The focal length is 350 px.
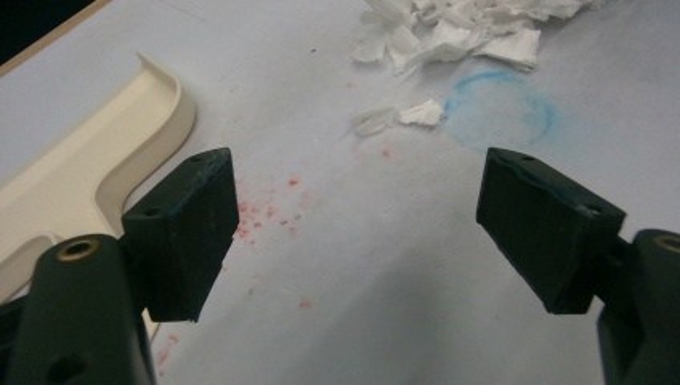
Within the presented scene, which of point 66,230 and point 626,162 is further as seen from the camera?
point 66,230

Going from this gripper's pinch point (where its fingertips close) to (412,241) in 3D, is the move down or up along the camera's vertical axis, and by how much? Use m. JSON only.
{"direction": "down", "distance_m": 0.023}

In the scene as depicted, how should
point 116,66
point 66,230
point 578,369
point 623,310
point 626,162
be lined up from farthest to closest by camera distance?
point 116,66 → point 66,230 → point 626,162 → point 578,369 → point 623,310

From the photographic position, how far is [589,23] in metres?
0.17

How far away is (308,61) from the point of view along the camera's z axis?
0.692ft

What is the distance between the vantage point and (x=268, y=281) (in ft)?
0.47

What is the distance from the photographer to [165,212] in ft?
0.24

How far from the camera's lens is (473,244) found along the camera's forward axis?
0.13 metres

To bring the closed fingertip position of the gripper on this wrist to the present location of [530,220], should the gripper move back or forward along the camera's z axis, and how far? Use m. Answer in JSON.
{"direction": "back", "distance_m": 0.025}

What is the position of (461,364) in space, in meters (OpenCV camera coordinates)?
(0.038, 0.055, 0.110)

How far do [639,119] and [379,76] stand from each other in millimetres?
115

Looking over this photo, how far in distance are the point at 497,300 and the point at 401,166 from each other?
0.218 feet

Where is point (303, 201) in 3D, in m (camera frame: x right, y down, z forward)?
(-0.016, 0.004, 0.158)

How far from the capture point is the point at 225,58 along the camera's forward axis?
238mm

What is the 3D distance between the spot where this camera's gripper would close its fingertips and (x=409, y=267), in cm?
4.5

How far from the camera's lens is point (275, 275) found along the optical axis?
14.3 centimetres

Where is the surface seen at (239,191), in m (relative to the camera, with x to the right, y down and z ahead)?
(-0.049, -0.001, 0.172)

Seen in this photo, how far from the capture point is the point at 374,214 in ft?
0.48

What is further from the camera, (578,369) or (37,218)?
(37,218)

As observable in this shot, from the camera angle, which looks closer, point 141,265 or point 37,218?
point 141,265

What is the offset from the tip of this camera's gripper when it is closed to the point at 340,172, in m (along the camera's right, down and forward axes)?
(-0.004, -0.005, 0.053)

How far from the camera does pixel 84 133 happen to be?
23.2cm

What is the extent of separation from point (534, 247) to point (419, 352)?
0.182ft

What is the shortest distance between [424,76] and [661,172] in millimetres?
105

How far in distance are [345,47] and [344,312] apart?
0.15 m

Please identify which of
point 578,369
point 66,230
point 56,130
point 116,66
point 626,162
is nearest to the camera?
point 578,369

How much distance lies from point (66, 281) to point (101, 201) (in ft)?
0.42
